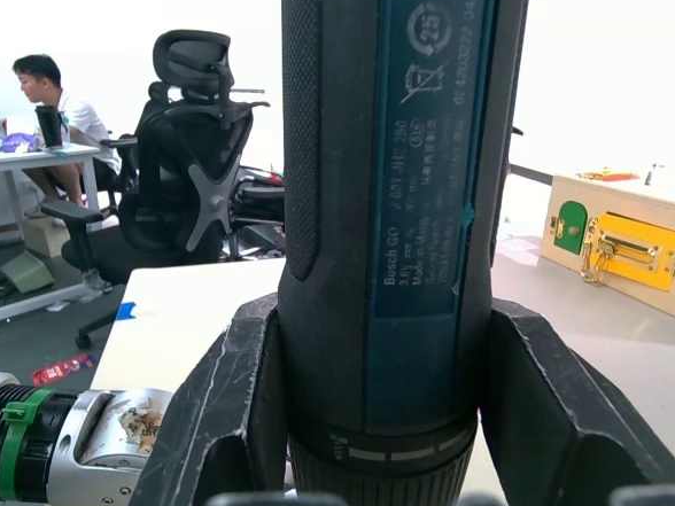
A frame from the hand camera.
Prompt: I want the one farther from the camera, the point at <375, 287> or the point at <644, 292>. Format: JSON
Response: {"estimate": "point at <644, 292>"}

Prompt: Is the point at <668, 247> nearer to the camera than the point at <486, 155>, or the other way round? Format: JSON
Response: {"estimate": "point at <486, 155>"}

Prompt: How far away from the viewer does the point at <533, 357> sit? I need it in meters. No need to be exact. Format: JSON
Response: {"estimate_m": 0.06}

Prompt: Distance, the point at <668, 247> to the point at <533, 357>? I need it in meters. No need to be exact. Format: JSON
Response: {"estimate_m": 0.58}

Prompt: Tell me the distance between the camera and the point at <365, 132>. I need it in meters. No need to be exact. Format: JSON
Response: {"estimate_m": 0.06}

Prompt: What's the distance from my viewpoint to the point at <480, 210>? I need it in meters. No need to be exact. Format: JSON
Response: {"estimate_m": 0.06}

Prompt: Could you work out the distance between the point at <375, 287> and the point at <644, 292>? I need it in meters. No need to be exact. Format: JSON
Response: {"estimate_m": 0.62}

